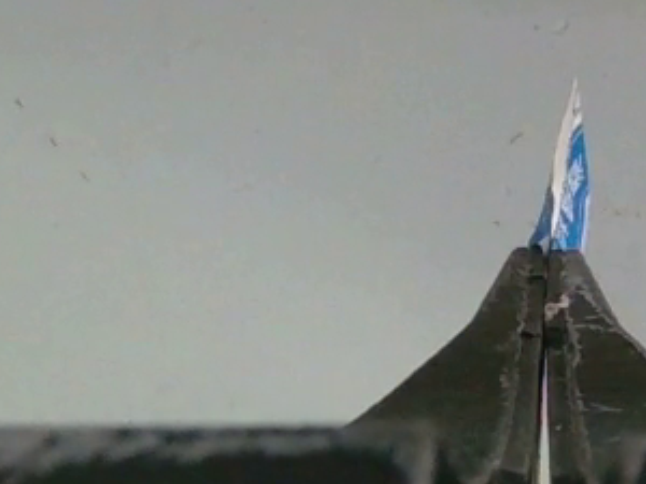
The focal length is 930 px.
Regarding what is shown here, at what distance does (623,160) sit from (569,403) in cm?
32.1

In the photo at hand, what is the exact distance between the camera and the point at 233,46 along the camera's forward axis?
34.2cm

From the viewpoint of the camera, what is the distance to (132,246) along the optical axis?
0.33 m

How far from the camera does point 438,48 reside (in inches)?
14.29

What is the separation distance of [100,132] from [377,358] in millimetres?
123

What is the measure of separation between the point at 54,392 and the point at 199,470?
0.973ft

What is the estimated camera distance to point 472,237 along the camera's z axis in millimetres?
362

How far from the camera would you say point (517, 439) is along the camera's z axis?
7.6cm

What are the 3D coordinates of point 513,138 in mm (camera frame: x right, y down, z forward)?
(77, -42, 370)

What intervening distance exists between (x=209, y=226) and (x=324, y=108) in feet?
0.19

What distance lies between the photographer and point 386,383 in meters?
0.35

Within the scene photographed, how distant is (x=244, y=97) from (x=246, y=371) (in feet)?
0.31

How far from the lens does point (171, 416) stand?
1.069 feet

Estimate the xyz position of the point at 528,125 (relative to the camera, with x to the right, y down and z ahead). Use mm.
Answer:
(84, -47, 372)

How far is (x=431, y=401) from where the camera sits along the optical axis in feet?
0.29

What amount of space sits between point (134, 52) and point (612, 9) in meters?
0.20

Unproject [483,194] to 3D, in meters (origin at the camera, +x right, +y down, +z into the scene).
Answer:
(0.063, -0.018, 0.364)

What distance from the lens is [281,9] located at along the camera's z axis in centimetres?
34.8
